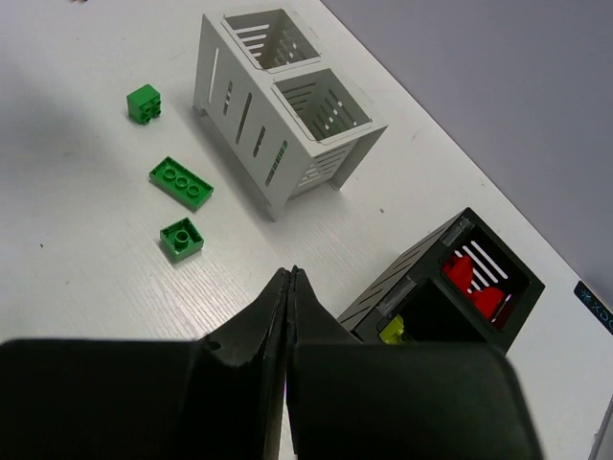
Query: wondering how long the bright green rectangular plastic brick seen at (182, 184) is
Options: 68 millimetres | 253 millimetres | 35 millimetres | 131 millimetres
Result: 68 millimetres
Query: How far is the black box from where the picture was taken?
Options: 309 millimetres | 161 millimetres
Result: 309 millimetres
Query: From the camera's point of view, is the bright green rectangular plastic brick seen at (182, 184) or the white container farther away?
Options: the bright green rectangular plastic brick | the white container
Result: the bright green rectangular plastic brick
